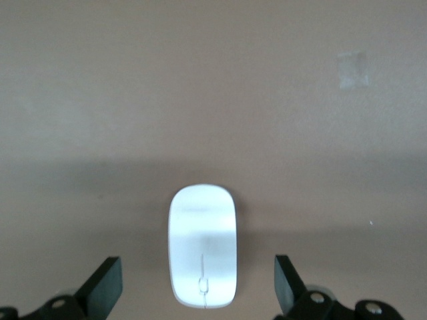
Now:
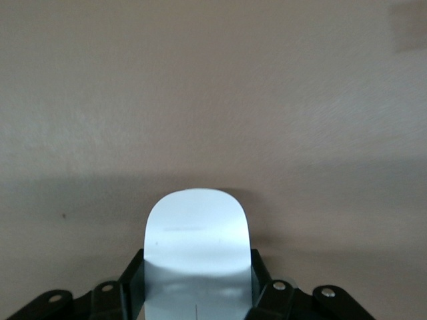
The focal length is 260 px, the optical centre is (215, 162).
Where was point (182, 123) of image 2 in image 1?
[187, 132]
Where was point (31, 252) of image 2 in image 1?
[81, 217]
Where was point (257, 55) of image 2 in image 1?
[241, 87]
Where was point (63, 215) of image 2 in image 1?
[104, 193]
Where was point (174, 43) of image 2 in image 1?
[183, 76]
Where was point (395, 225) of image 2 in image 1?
[328, 206]
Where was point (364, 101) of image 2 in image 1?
[312, 122]
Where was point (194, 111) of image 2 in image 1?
[196, 124]
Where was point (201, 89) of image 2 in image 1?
[201, 109]
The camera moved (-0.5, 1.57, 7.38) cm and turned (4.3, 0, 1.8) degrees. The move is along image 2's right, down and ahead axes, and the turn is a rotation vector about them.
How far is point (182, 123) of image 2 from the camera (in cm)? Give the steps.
In image 1: (187, 132)
Lens distortion: small
Without the rotation = (187, 132) rotated by (-4.3, 0, -1.8) degrees = (187, 153)
Disparity in y = 153 - 123 = 30 px
Pixels from centre = 153 - 162 = -9 px
Depth = (focal length * move down - pixels from centre * move ahead) / disparity = (260 * 1.57 - (-9) * 7.38) / 30 = (408.2 - (-66.42)) / 30 = 474.62 / 30 = 15.8 cm
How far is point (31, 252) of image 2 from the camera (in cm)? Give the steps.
In image 1: (81, 217)
Lens distortion: small
Without the rotation = (81, 217) rotated by (-4.3, 0, -1.8) degrees = (81, 242)
Disparity in x = 81 - 31 = 50 px
Pixels from centre = 81 - 215 = -134 px
Depth = (focal length * move right - pixels from centre * move ahead) / disparity = (260 * (-0.5) - (-134) * 7.38) / 50 = (-130 - (-988.92)) / 50 = 858.92 / 50 = 17.2 cm
